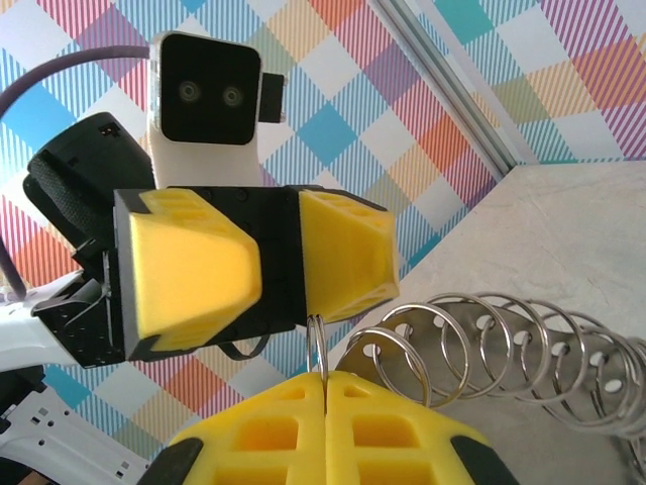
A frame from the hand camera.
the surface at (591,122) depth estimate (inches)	23.3
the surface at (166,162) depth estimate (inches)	6.6
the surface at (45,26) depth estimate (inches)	24.8
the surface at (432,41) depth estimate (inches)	29.1
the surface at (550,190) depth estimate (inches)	25.2
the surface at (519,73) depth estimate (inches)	25.0
